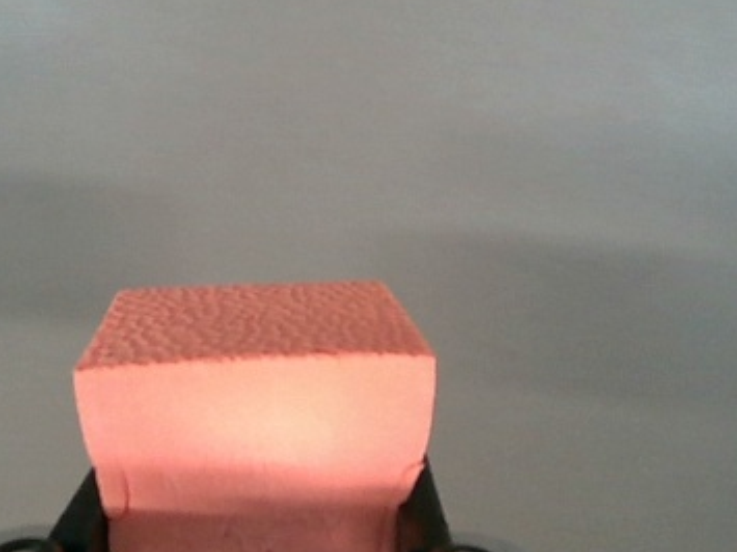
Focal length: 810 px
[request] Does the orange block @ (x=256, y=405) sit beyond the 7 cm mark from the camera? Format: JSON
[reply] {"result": true}
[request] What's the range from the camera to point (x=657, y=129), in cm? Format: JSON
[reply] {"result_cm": 37.4}
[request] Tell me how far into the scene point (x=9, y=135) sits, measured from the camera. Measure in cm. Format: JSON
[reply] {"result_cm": 35.8}
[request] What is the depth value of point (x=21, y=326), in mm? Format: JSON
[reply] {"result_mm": 382}
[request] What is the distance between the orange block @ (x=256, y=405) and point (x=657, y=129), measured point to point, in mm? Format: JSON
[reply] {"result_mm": 298}
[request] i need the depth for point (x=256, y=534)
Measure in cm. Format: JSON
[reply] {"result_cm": 13.9}
